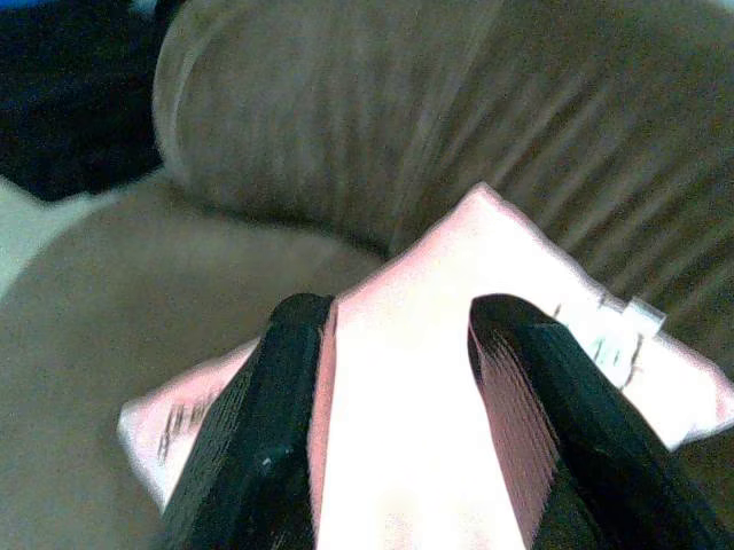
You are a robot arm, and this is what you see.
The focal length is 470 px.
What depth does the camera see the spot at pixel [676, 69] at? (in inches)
14.9
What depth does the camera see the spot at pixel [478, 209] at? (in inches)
17.4
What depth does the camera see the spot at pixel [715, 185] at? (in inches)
14.1
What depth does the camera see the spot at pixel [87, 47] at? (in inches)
38.0
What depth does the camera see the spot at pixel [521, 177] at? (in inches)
17.5
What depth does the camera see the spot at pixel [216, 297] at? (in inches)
19.3
